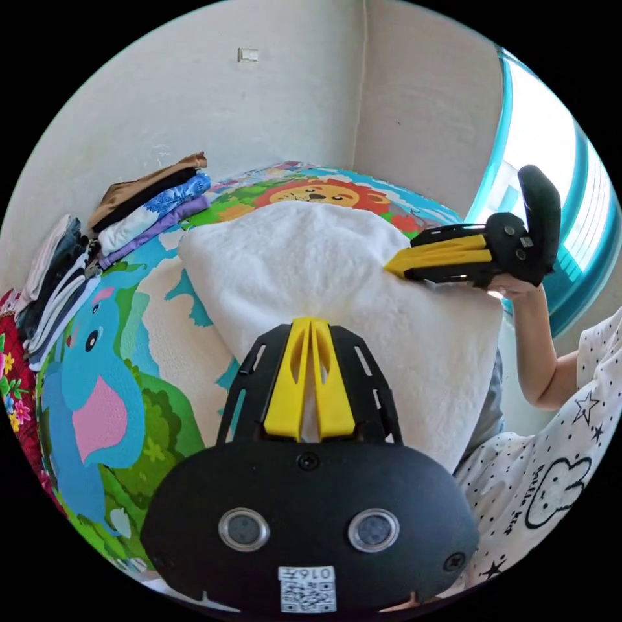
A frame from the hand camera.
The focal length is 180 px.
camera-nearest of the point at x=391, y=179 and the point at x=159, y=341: the point at x=159, y=341
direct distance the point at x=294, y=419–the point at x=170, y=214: 691mm
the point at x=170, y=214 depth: 428mm
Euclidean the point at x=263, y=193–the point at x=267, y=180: 227mm
